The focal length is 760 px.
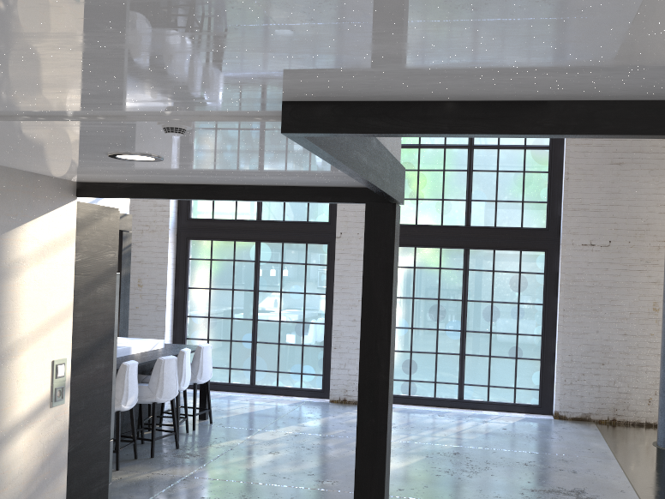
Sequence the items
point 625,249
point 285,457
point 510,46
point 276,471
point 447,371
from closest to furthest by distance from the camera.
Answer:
point 510,46 → point 276,471 → point 285,457 → point 625,249 → point 447,371

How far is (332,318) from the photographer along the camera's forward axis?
414 inches

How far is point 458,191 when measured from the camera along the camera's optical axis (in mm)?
10491

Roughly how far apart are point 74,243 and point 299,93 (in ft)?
9.26

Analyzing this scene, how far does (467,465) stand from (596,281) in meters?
3.65

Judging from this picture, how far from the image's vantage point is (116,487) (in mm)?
6207

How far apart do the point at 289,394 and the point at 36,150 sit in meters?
8.14

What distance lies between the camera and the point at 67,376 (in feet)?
14.2

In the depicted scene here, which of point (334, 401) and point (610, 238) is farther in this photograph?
point (334, 401)

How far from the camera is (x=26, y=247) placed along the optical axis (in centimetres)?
393

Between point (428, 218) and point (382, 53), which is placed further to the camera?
point (428, 218)

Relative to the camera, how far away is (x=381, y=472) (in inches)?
149

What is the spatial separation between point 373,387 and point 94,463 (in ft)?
6.71

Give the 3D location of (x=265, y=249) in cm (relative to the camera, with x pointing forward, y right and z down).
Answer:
(1109, -97, 1)

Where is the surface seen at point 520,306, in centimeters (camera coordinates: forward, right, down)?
(1024, 256, 78)

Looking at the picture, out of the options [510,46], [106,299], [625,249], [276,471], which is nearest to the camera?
[510,46]

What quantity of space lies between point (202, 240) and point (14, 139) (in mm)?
8473

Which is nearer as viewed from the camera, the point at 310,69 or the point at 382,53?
the point at 382,53

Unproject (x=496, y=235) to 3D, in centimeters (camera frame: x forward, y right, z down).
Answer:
(1029, 224, -19)

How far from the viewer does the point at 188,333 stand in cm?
1132

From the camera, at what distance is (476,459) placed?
7474 mm

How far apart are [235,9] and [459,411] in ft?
30.7

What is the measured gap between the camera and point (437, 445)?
26.4 ft
